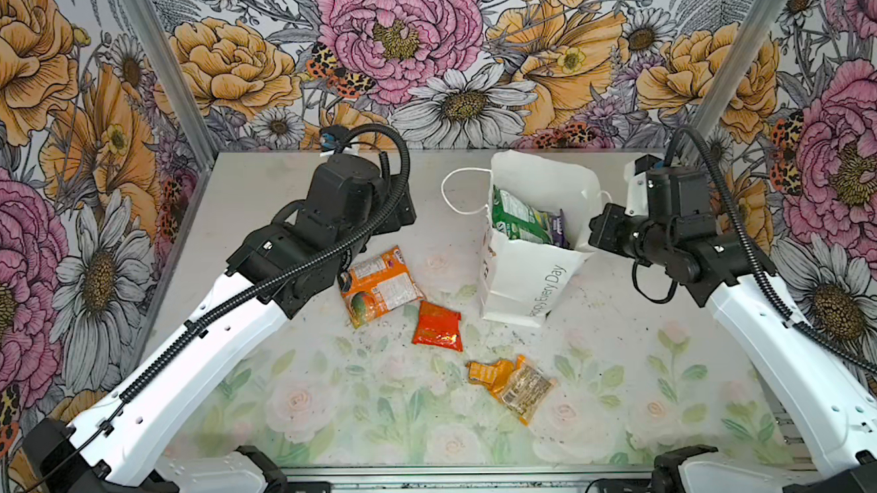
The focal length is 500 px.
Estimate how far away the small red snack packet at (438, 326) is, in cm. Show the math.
Real size ≈ 9.2 cm
Edge pixels: (413, 322), (462, 329)
Size in the image = √((462 - 413)² + (329 - 322)²) = 49 px
Distance from the camera = focal length · real size / size in the image = 500 · 9.2 / 49 = 93.9 cm
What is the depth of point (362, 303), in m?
0.944
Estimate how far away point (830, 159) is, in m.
0.847
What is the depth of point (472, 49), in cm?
105.1
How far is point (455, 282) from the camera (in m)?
1.013
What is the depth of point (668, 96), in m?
1.161
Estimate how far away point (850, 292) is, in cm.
81.0
